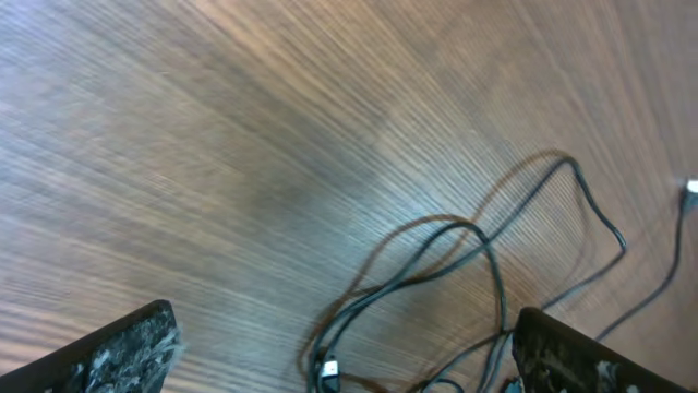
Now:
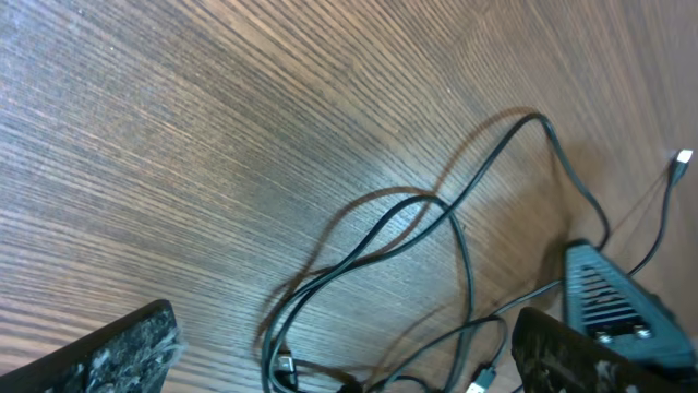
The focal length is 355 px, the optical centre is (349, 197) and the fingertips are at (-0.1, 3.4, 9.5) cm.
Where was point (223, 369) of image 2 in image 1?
[258, 387]
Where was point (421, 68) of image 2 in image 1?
[449, 112]
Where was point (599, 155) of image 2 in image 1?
[610, 185]
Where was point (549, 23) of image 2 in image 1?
[565, 71]
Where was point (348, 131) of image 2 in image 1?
[383, 170]
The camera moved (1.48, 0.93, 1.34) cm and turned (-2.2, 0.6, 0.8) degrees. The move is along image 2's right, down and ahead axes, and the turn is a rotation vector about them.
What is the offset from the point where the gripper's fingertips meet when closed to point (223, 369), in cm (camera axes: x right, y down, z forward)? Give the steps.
In image 1: (258, 387)
Lens distortion: small
Corrected for the turn = (258, 387) rotated by (2.2, -0.6, -0.8) degrees = (258, 372)
Parallax in x = 258 - 223 = 35 px
Pixels from centre = 258 - 349 = -91 px
Depth = (focal length * move right - pixels from centre * move ahead) / parallax = (355 * 1.48 - (-91) * 1.34) / 35 = (525.4 - (-121.94)) / 35 = 647.34 / 35 = 18.5 cm
Right of the camera = (x - centre x) * depth / focal length = (223 - 349) * 18.5 / 355 = -6.6 cm
Down from the camera = (y - centre y) * depth / focal length = (369 - 197) * 18.5 / 355 = 9.0 cm
Offset = (right, down, depth) - fingertips = (-6.6, 9.0, 18.5) - (-0.1, 3.4, 9.5) = (-6.5, 5.6, 9.0) cm
If I closed now, would that point be between the fingertips? no
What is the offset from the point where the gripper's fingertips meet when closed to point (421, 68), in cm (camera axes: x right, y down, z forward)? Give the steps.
In image 1: (449, 112)
Lens distortion: small
Corrected for the turn = (449, 112) rotated by (2.2, -0.6, -0.8) degrees = (445, 96)
Parallax in y = 96 - 68 = 28 px
Pixels from centre = 96 - 197 = -101 px
Depth = (focal length * move down - pixels from centre * move ahead) / parallax = (355 * 0.93 - (-101) * 1.34) / 28 = (330.15 - (-135.34)) / 28 = 465.49 / 28 = 16.6 cm
Right of the camera = (x - centre x) * depth / focal length = (421 - 349) * 16.6 / 355 = 3.4 cm
Down from the camera = (y - centre y) * depth / focal length = (68 - 197) * 16.6 / 355 = -6.0 cm
Offset = (right, down, depth) - fingertips = (3.4, -6.0, 16.6) - (-0.1, 3.4, 9.5) = (3.5, -9.4, 7.1) cm
If I closed now, would that point be between the fingertips? no
